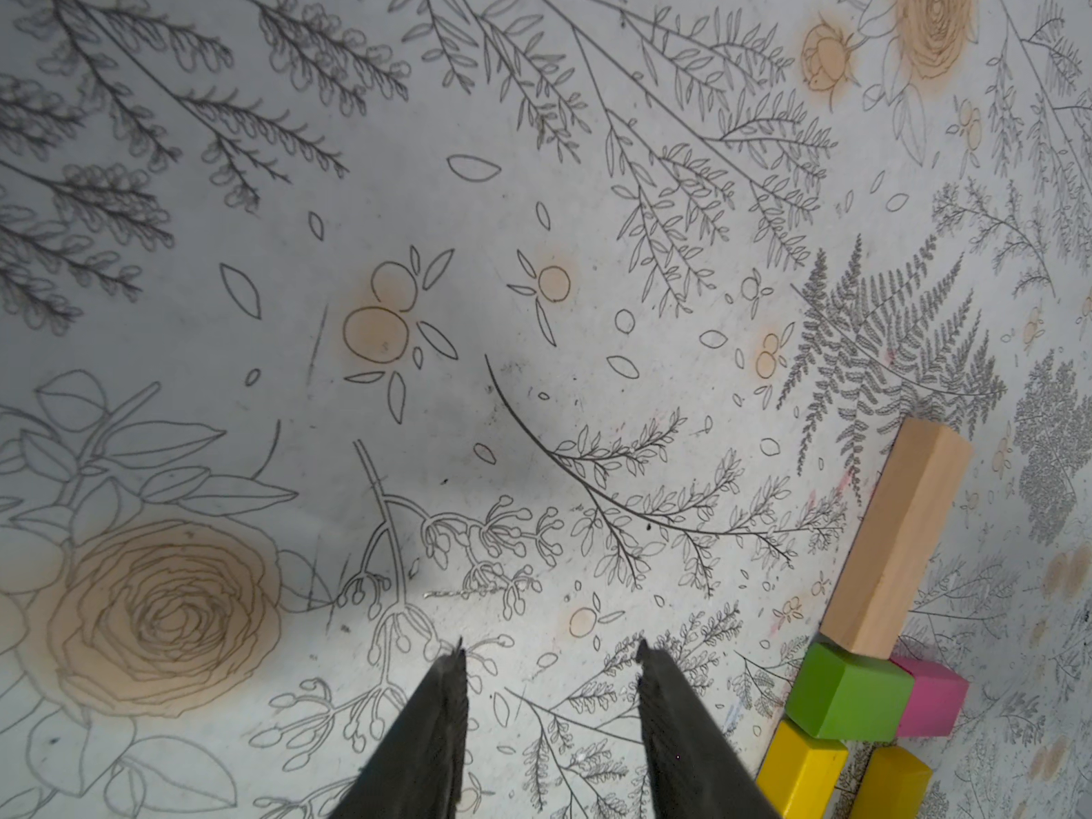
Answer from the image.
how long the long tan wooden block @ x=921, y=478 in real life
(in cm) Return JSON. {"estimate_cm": 8.7}
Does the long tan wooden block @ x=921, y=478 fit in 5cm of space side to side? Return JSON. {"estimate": true}
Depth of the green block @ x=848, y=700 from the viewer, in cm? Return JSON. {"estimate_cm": 18.1}
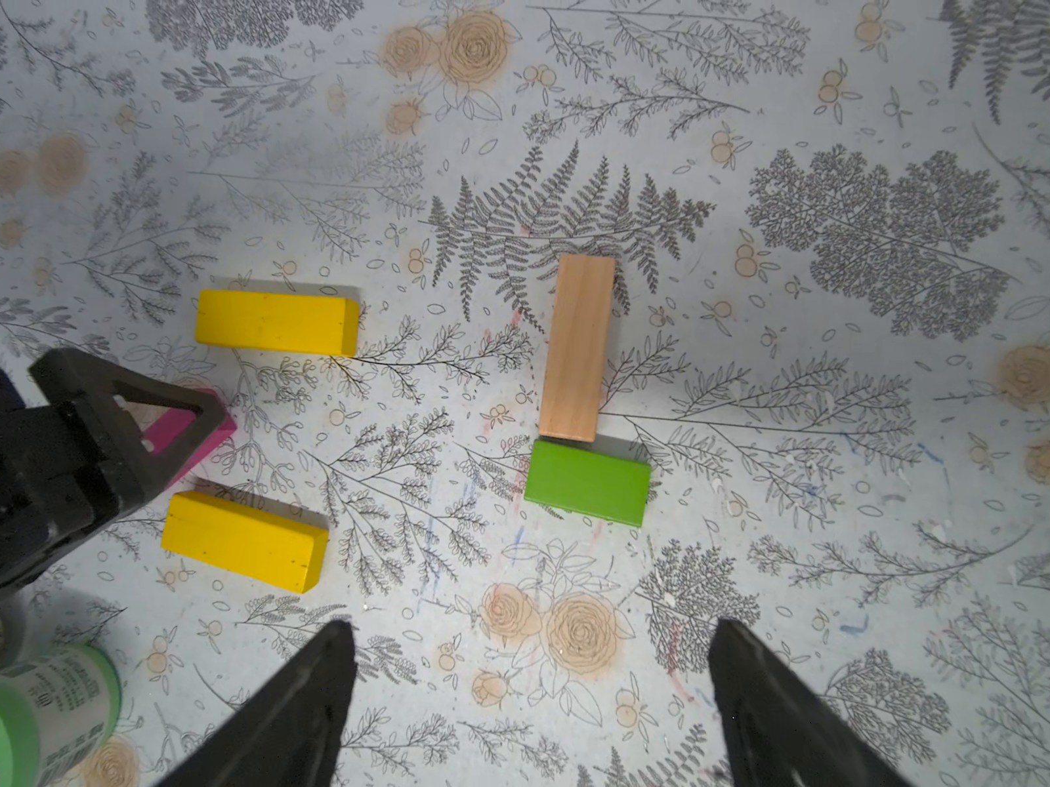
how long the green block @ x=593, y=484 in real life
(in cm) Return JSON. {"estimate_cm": 6.0}
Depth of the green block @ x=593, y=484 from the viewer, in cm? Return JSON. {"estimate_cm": 22.2}
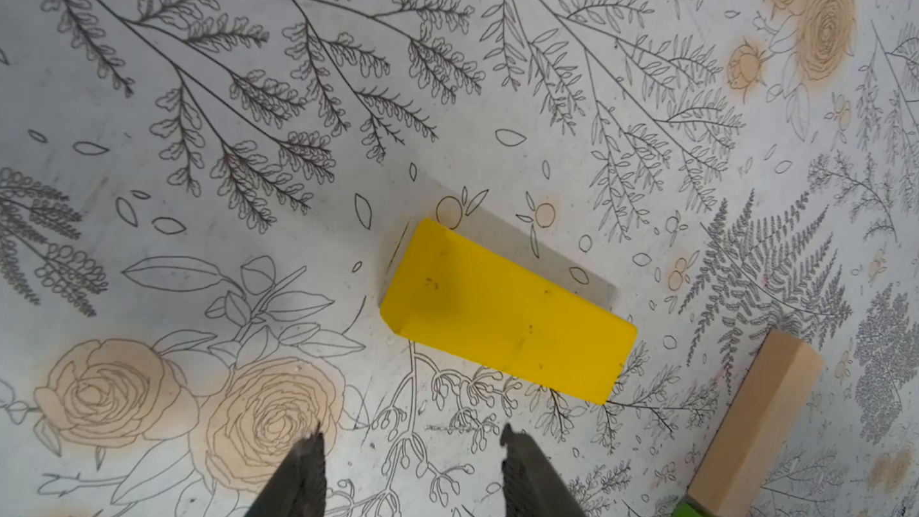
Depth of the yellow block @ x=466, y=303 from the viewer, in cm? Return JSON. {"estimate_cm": 12.0}
